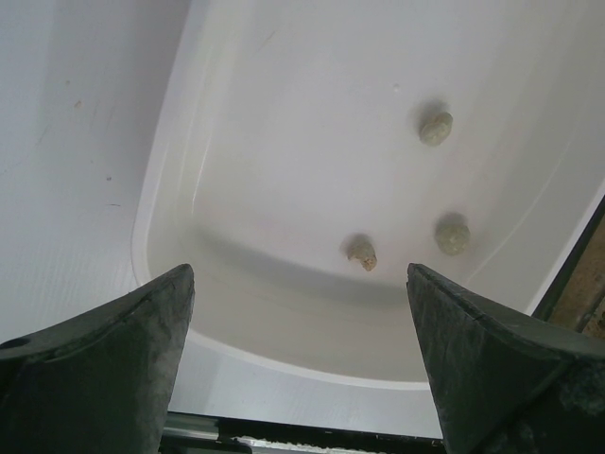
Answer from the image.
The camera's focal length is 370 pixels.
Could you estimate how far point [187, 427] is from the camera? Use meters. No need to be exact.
Around 0.38m.
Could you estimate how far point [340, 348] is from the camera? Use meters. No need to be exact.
Around 0.32m.
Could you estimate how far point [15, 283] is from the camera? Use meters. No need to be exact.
Around 0.30m.
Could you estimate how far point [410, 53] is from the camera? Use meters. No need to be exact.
Around 0.31m.
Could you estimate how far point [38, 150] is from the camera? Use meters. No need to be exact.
Around 0.27m.
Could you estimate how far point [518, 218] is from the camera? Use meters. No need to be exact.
Around 0.34m.
